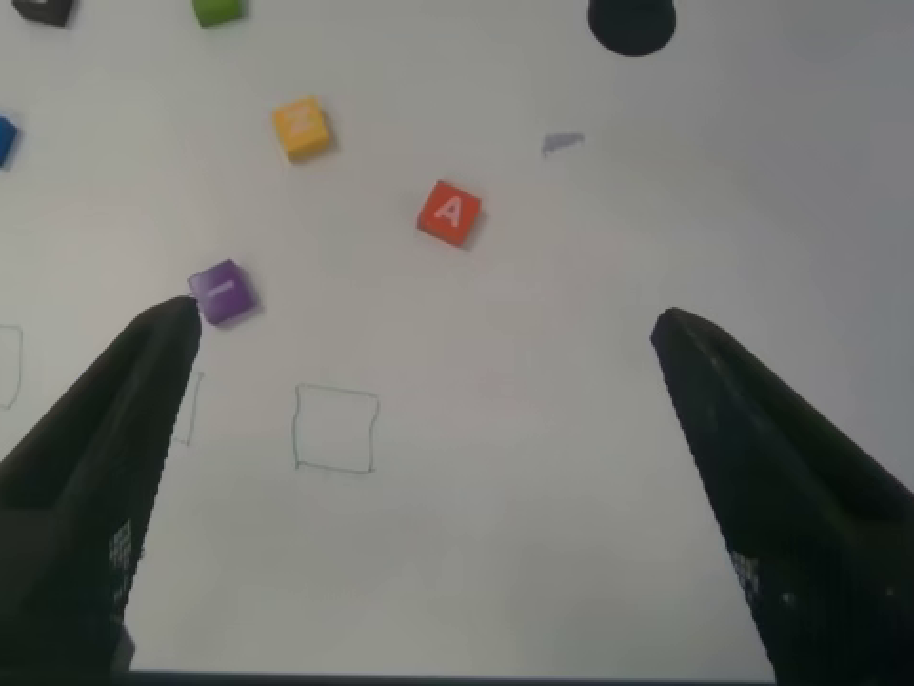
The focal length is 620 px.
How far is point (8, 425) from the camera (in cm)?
37.7
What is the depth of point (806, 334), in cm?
38.2
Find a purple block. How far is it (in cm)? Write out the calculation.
Pixel: (219, 284)
Edges: (211, 269), (234, 318)
Apparent size = sqrt((234 - 211)**2 + (318 - 269)**2) = 54 px
Real size ~ 3.2 cm
Depth = focal length * real size / apparent size = 620 * 3.2 / 54 = 36.7 cm
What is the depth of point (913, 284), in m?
0.386
